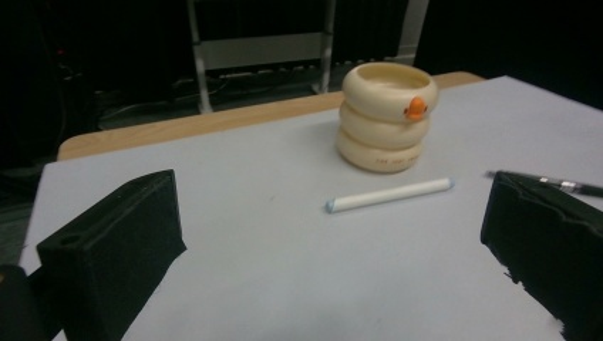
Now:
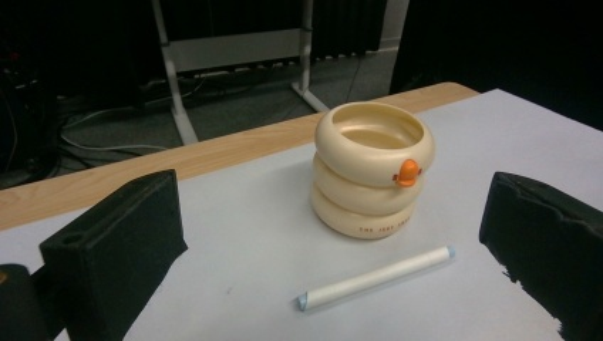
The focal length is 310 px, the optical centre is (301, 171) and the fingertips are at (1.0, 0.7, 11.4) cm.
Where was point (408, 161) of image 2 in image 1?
[416, 98]
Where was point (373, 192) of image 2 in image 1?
[388, 127]
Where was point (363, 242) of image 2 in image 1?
[380, 175]
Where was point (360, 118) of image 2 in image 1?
[379, 77]
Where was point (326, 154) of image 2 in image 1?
[350, 96]
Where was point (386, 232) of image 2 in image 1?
[398, 165]
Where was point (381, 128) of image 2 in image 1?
[396, 84]
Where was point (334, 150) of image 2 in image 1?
[357, 92]
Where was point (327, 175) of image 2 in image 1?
[351, 115]
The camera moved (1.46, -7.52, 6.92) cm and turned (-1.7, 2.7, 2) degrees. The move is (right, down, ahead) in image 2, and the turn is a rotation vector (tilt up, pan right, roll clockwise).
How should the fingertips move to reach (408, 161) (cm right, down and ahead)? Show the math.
Same point in image 1: (416, 98)
Lens distortion: small
With the camera's turn undone = (416, 98) rotated by (1.7, -2.7, -2) degrees = (398, 86)
Shift in y = 86 - 161 = -75 px
Pixels from centre = 86 - 171 = -85 px
Depth = (focal length · move down - pixels from centre · move ahead) / shift = (310 · (-7.52) - (-85) · 6.92) / (-75) = (-2331.2 - (-588.2)) / (-75) = -1743 / (-75) = 23.2 cm
Right of the camera = (x - centre x) · depth / focal length = (408 - 301) · 23.2 / 310 = 8.0 cm
Down from the camera = (y - centre y) · depth / focal length = (161 - 171) · 23.2 / 310 = -0.7 cm
Offset = (right, down, depth) - fingertips = (8.0, -0.7, 23.2) - (1.0, 0.7, 11.4) = (7.0, -1.4, 11.8) cm
Between the fingers? no
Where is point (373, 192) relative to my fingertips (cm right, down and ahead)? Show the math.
Same point in image 1: (388, 127)
Lens distortion: small
With the camera's turn undone = (388, 127) rotated by (1.7, -2.7, -2) degrees = (371, 115)
Shift in y = 115 - 192 = -77 px
Pixels from centre = 115 - 171 = -56 px
Depth = (focal length · move down - pixels from centre · move ahead) / shift = (310 · (-7.52) - (-56) · 6.92) / (-77) = (-2331.2 - (-387.52)) / (-77) = -1943.68 / (-77) = 25.2 cm
Right of the camera = (x - centre x) · depth / focal length = (373 - 301) · 25.2 / 310 = 5.9 cm
Down from the camera = (y - centre y) · depth / focal length = (192 - 171) · 25.2 / 310 = 1.7 cm
Offset = (right, down, depth) - fingertips = (5.9, 1.7, 25.2) - (1.0, 0.7, 11.4) = (4.9, 1.0, 13.8) cm
Between the fingers? no
